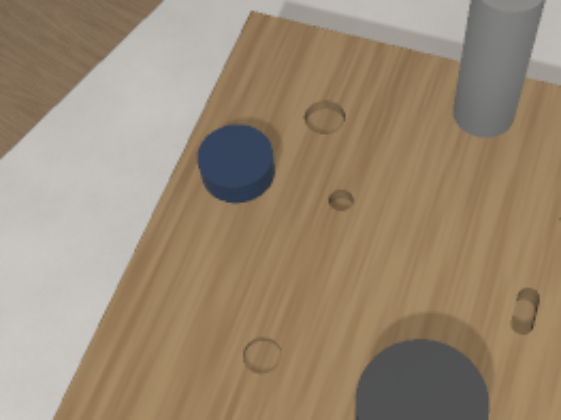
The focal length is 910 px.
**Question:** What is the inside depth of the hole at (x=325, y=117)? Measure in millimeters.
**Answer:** Approximately 6 mm

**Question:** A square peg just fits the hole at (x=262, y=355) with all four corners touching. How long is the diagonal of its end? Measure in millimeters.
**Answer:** Approximately 13 mm

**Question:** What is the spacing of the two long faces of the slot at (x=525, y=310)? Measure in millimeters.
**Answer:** Approximately 8 mm

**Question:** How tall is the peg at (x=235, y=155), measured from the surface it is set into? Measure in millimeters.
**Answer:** Approximately 11 mm

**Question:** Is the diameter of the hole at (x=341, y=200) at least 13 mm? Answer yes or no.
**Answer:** No

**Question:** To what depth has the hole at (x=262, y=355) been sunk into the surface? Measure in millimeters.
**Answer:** Approximately 3 mm

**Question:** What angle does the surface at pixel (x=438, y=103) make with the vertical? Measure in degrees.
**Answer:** Approximately 90 degrees

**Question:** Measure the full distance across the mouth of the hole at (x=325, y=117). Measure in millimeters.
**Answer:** Approximately 16 mm

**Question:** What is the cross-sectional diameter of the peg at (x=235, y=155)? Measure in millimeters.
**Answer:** Approximately 28 mm

